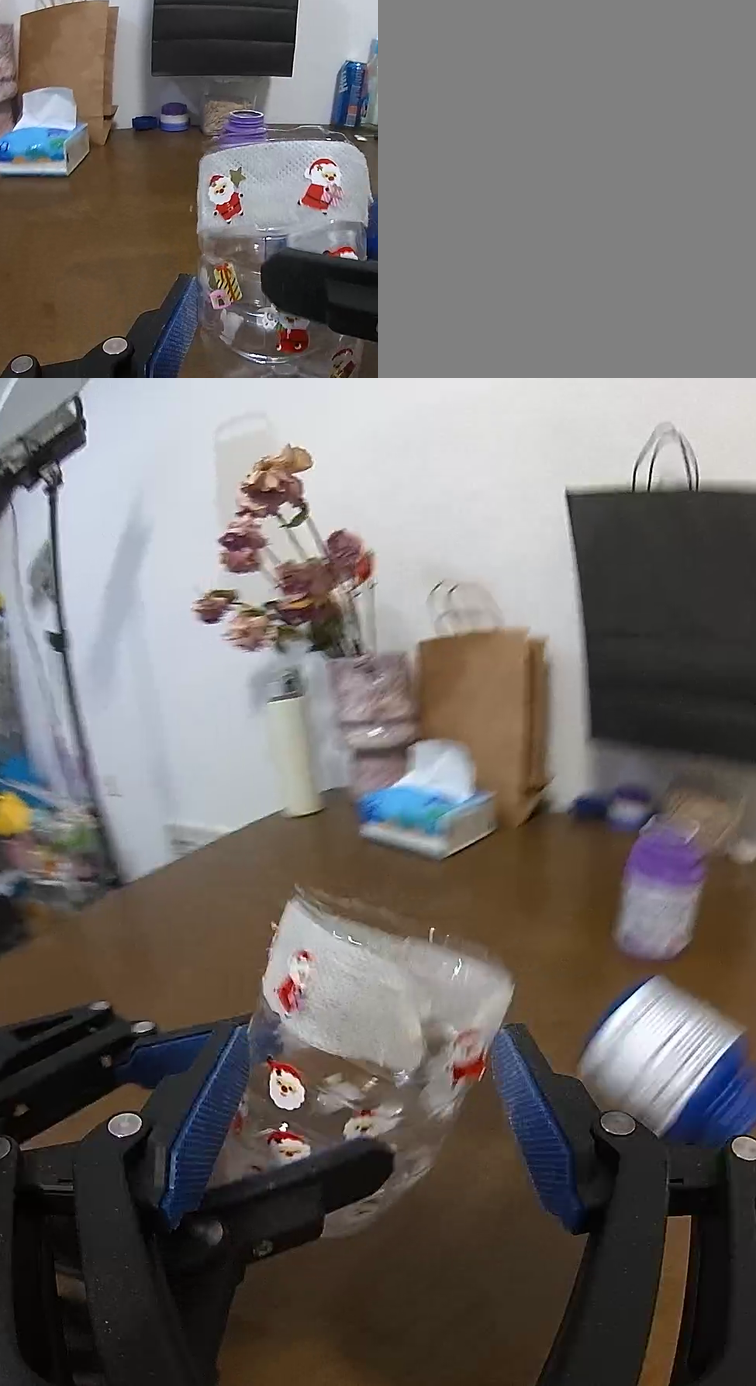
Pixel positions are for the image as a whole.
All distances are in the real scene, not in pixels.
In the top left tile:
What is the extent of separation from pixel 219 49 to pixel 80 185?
12.52 inches

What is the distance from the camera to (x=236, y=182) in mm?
111

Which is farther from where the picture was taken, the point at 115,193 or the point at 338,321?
the point at 115,193

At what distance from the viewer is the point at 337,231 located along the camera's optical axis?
9.6 cm

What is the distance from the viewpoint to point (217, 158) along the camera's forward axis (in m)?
0.12

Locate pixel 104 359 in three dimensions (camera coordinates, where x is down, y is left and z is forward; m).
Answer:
(0.043, 0.024, 0.079)

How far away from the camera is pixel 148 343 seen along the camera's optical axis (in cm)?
8.6

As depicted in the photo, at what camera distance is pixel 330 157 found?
10.1 centimetres

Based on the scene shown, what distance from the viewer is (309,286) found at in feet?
0.27

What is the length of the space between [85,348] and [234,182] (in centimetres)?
18.0

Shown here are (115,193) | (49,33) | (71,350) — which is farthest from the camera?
(49,33)

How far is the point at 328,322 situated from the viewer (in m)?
0.07

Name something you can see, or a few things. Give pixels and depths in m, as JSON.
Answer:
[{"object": "cup", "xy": [248, 369], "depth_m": 0.107}, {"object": "tissue box", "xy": [42, 147], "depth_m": 0.459}]

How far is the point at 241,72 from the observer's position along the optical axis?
1.849ft

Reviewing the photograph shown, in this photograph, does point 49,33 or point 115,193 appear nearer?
point 115,193

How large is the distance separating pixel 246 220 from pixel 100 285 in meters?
0.21

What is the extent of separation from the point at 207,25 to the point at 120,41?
0.649 ft

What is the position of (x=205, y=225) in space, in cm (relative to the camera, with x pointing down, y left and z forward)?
(1.2, -0.6, 11.4)
